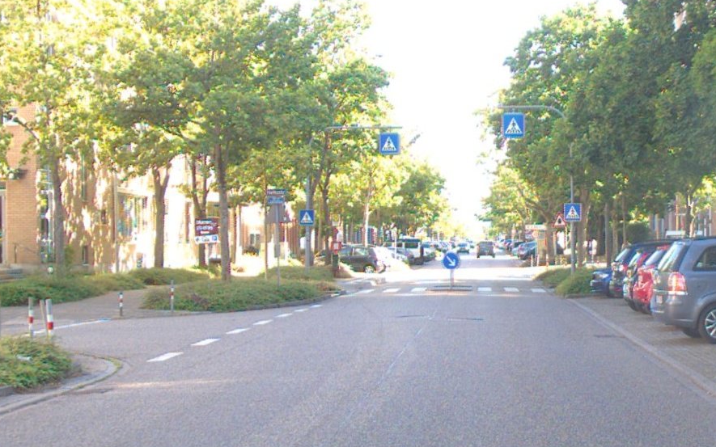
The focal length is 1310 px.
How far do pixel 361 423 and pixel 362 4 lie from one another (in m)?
47.7

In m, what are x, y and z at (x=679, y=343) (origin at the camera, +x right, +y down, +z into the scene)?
(5.08, 1.80, 20.25)

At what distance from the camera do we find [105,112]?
4409 centimetres

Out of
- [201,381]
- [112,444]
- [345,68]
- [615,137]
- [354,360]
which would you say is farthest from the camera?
[345,68]

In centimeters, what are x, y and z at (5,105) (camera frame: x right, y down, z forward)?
(-1071, -344, 4198)

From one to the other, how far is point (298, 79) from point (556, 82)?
91.9 feet

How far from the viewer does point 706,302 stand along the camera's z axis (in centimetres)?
1977

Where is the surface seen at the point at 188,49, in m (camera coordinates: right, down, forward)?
(-5.50, -5.43, 44.05)

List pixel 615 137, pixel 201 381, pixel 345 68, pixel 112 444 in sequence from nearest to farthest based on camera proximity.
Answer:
pixel 112 444, pixel 201 381, pixel 615 137, pixel 345 68

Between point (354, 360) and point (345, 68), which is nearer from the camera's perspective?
point (354, 360)

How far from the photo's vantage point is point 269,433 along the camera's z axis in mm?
11363

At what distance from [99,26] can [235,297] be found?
10.3 metres

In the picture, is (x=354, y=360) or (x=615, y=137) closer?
(x=354, y=360)

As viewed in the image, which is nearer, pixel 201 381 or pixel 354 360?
pixel 201 381

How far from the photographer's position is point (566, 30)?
5961 cm

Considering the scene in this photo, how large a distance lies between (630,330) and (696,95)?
32.1 feet

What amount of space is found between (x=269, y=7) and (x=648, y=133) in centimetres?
1261

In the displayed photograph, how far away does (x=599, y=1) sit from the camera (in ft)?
208

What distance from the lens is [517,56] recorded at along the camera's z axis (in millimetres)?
62283

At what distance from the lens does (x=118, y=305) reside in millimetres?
38967

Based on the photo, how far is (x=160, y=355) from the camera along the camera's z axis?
21417mm

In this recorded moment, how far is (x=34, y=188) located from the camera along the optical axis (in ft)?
170

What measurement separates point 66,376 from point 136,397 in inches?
103
